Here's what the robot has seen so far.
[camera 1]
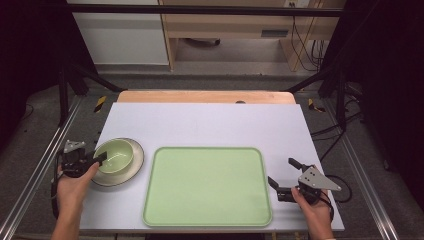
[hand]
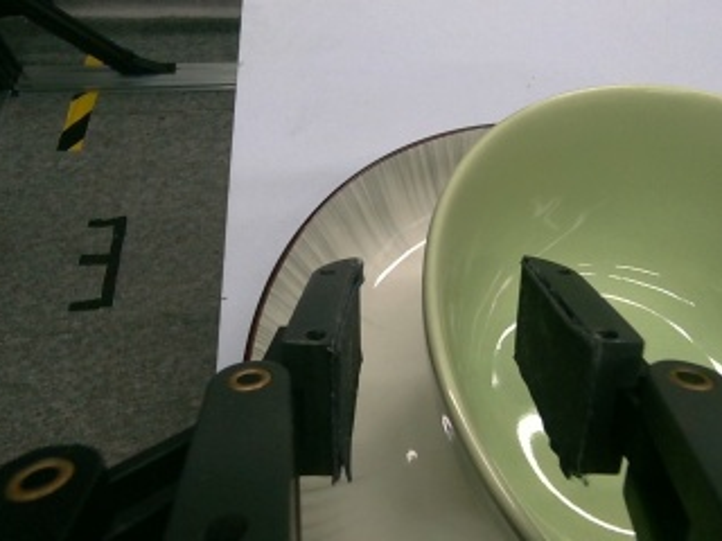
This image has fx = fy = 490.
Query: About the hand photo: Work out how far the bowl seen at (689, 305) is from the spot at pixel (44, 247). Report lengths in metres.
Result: 0.947
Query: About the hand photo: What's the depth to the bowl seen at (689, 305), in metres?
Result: 0.141
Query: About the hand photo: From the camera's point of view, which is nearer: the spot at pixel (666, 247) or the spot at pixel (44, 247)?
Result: spot at pixel (666, 247)
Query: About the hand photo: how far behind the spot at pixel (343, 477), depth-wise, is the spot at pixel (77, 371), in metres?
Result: 0.602
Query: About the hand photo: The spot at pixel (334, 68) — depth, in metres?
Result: 0.234
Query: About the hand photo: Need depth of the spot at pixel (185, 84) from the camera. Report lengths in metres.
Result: 1.075
